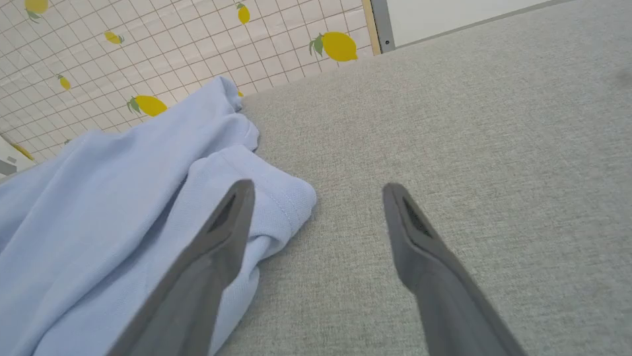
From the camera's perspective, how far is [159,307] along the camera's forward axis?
6.4cm

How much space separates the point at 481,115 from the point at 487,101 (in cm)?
1.9

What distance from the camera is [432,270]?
0.080 meters

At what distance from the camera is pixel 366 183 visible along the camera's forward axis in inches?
8.25

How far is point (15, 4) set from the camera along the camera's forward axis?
75.2cm

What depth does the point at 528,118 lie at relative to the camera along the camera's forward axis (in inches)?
8.48

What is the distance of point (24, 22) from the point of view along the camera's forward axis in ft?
2.569

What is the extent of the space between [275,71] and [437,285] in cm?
87.1

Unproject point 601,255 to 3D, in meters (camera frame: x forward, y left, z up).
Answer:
(0.145, -0.126, -0.035)

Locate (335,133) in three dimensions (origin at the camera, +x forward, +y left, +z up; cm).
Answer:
(26.2, -1.6, 3.6)

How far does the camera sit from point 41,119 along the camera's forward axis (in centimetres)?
99.1

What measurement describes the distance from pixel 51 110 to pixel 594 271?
129.2 centimetres

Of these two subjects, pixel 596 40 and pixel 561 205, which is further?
pixel 596 40

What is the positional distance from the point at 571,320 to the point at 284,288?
0.403ft

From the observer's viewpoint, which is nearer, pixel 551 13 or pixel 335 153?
pixel 335 153

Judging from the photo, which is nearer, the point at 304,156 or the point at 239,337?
the point at 239,337

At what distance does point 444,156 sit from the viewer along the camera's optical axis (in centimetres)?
21.0
